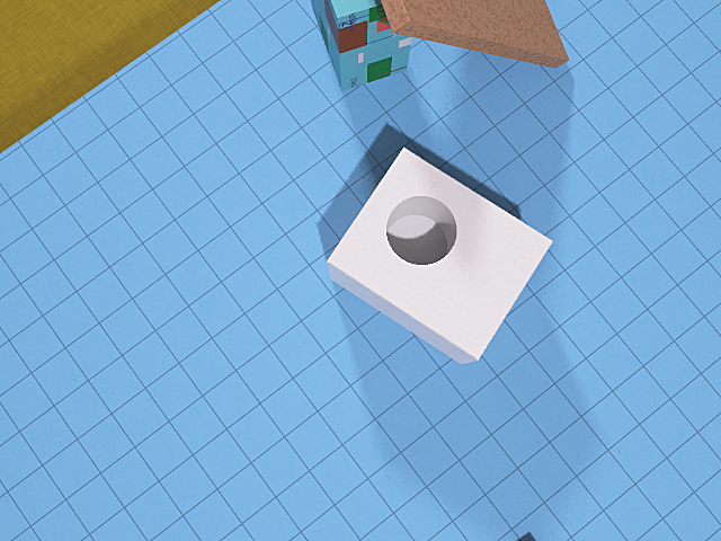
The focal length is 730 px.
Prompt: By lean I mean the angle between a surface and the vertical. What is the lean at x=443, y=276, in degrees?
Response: 90

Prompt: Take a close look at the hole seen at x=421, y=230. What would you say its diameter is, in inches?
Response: 1.2

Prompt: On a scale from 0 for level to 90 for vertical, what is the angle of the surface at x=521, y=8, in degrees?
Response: 46

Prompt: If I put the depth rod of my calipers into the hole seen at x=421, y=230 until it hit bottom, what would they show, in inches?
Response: 1.4

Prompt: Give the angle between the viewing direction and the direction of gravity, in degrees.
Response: 9

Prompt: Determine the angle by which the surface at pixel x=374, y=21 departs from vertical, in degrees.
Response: 0

